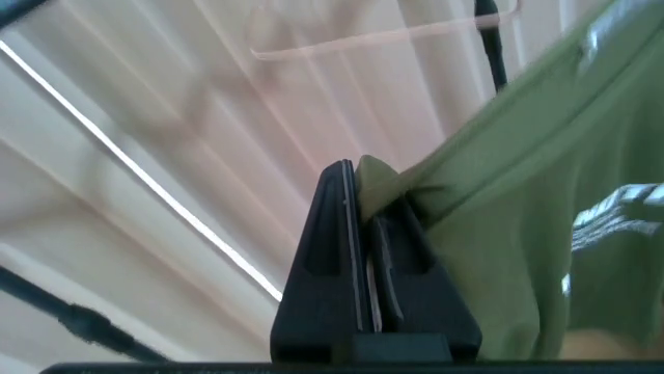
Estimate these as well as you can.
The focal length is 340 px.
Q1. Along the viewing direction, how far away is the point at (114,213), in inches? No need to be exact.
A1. 25 inches

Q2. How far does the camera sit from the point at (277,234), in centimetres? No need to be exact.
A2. 82 centimetres

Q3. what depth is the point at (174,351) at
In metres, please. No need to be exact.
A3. 0.78 metres

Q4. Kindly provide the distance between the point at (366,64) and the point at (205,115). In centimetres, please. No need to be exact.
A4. 36 centimetres

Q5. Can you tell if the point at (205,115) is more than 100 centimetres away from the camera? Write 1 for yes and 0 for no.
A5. 0

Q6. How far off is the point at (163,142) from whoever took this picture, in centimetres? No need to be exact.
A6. 61 centimetres

